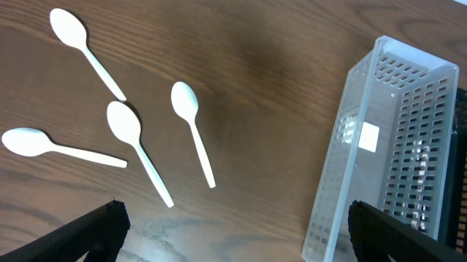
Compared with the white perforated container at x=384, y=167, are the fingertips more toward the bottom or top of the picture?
bottom

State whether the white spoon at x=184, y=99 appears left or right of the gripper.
left

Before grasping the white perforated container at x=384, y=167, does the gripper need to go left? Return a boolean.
false

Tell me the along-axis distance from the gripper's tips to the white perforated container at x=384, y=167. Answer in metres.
0.250 metres

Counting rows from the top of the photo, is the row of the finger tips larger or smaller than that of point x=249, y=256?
smaller

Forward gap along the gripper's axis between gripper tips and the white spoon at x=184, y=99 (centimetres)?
27.3 centimetres

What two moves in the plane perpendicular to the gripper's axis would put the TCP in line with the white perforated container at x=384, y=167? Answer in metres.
right by 0.246 metres; down by 0.152 metres

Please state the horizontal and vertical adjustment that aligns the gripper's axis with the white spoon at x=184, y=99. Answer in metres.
left by 0.077 metres; down by 0.042 metres

